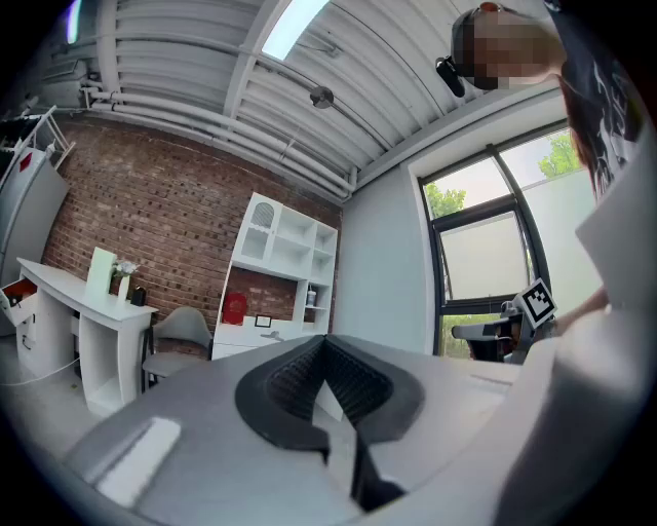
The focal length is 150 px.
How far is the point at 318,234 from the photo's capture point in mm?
1889

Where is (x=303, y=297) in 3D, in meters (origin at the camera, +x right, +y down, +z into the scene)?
(-0.207, 0.358, 1.446)

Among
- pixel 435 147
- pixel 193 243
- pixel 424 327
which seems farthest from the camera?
pixel 435 147

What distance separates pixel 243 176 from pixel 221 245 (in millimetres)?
868

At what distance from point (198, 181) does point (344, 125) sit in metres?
1.742

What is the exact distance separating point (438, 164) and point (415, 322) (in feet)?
6.023

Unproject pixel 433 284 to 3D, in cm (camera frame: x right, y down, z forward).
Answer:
(102.8, 22.8, 128.0)

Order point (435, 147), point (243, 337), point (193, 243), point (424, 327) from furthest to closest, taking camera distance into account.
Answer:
point (435, 147) → point (193, 243) → point (424, 327) → point (243, 337)

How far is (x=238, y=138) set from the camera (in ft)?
4.188

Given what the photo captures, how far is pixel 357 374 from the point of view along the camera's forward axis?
0.069 metres

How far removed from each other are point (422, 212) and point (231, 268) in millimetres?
2031

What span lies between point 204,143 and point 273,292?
1.954 meters

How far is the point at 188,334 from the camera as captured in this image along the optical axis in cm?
96.5

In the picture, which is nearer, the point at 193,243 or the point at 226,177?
the point at 193,243

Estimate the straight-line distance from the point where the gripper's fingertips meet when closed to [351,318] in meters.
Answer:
1.740

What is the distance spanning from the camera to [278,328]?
1402 millimetres

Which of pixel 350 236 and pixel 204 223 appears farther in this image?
pixel 350 236

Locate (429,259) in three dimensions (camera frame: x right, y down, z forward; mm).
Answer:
(998, -6, 1312)

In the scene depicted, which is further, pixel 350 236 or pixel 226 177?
pixel 350 236

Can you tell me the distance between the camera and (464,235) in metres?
1.252

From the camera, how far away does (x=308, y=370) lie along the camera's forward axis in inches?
3.26

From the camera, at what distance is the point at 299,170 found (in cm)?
170.3

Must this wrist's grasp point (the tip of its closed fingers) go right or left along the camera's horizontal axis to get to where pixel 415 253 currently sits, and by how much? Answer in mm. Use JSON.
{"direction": "right", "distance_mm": 832}

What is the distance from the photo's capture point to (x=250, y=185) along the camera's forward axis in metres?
1.595

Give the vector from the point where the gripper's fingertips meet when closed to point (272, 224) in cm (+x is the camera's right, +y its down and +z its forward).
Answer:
(-48.2, -37.6, 123.3)

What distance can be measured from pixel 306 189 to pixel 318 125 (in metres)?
0.852

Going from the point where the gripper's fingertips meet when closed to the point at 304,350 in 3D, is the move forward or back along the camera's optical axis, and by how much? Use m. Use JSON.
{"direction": "back", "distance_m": 0.025}
